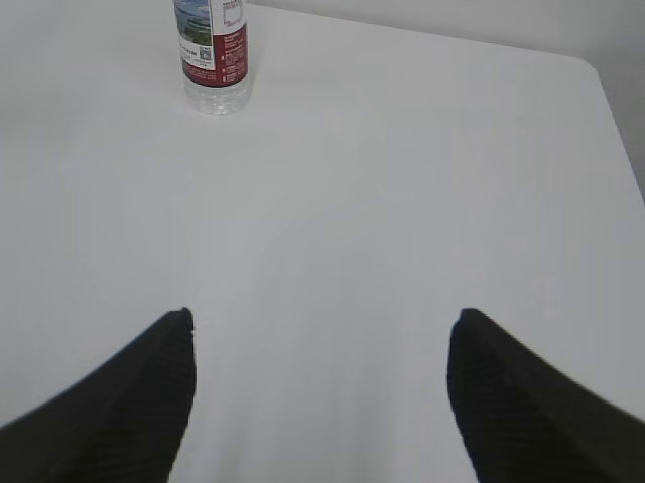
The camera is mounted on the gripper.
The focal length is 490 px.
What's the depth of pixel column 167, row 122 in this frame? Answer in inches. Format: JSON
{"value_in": 18.8}
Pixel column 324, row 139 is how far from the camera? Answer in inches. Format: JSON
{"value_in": 19.2}
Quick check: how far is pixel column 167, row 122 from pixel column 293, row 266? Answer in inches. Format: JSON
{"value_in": 7.9}
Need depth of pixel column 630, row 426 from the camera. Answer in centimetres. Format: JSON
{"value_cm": 7.2}
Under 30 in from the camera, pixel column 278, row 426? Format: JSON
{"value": true}
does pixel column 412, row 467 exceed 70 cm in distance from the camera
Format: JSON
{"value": false}
